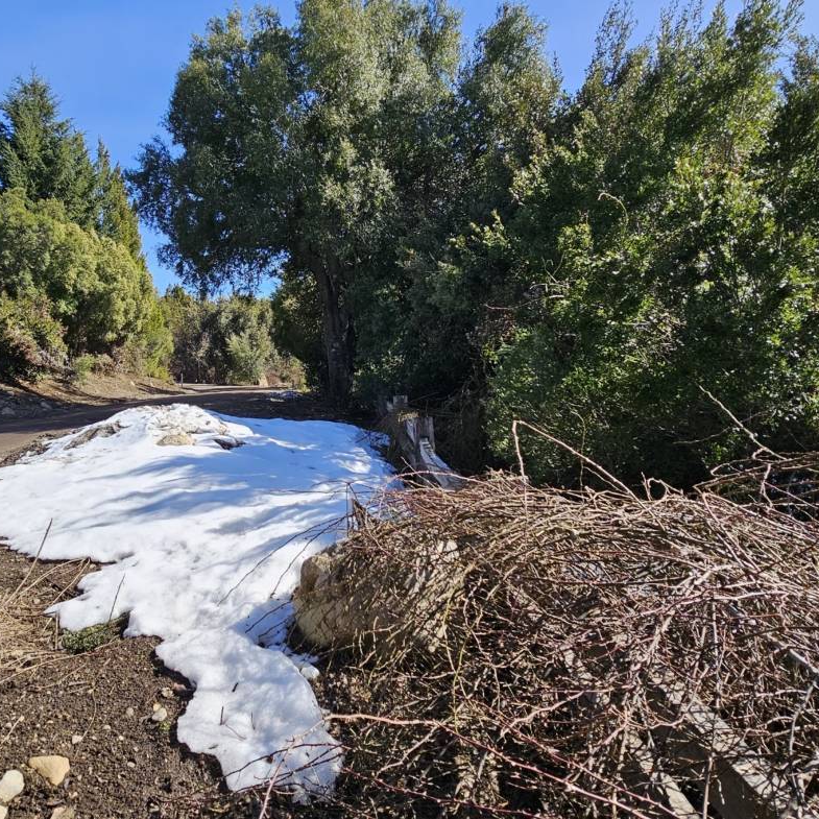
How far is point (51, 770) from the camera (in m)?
1.772
